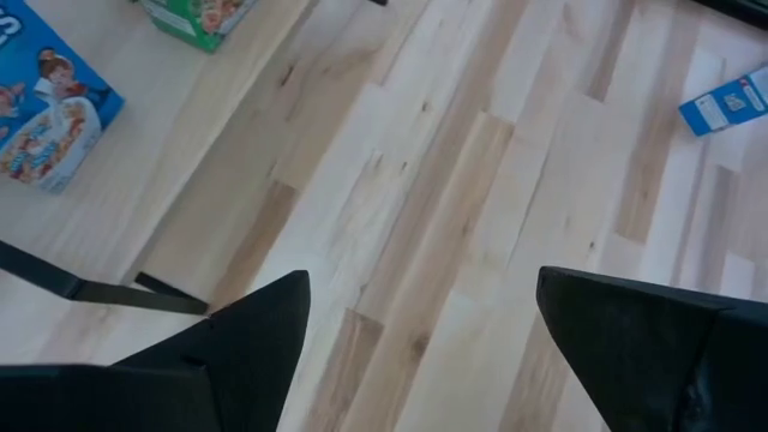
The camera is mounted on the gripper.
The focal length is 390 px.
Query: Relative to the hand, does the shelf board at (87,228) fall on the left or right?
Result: left
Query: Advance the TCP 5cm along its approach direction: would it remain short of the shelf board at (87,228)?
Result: yes
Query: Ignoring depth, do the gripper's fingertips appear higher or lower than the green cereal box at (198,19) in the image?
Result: lower
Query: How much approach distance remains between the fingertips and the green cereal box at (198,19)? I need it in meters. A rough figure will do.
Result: 0.16m
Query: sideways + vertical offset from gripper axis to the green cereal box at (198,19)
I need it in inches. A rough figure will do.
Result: 5in to the left and 4in up
